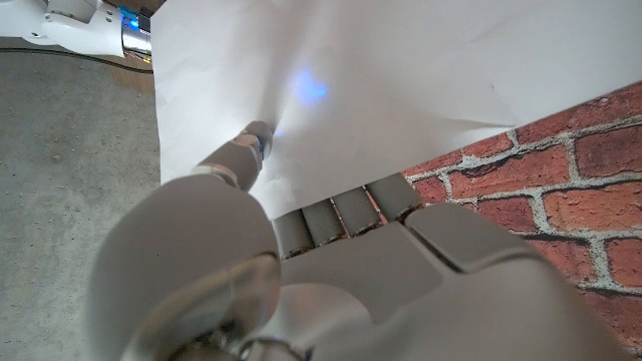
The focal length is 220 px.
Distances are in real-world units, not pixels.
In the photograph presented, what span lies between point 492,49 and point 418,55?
0.104 feet

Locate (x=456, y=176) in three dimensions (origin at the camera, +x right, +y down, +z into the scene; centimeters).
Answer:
(31.3, -1.9, 49.2)

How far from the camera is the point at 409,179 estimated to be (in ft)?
1.931

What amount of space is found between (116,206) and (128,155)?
0.161 metres

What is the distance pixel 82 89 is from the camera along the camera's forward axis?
0.692 metres

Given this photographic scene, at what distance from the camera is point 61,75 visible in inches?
26.10

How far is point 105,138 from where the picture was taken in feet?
2.390

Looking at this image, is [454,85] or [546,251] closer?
[454,85]

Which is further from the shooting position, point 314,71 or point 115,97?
point 115,97

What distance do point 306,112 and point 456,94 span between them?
78 mm

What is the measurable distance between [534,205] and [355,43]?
17.49 inches

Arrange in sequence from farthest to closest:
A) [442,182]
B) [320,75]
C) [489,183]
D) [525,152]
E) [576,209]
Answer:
[442,182] → [489,183] → [525,152] → [576,209] → [320,75]

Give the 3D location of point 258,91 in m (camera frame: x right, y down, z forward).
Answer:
(-0.038, -0.058, 0.148)

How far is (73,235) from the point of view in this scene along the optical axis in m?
0.680

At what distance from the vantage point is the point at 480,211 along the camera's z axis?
17.65 inches

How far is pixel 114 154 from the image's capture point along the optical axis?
2.441 ft

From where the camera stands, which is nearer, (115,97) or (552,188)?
(552,188)

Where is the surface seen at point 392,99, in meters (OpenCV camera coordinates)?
(0.040, -0.042, 0.117)

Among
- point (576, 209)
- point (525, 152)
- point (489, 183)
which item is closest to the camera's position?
point (576, 209)

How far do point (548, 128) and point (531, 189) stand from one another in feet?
0.307

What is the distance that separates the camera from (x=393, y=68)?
0.386 feet

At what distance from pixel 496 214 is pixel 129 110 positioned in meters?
1.092

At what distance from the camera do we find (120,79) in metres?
0.756
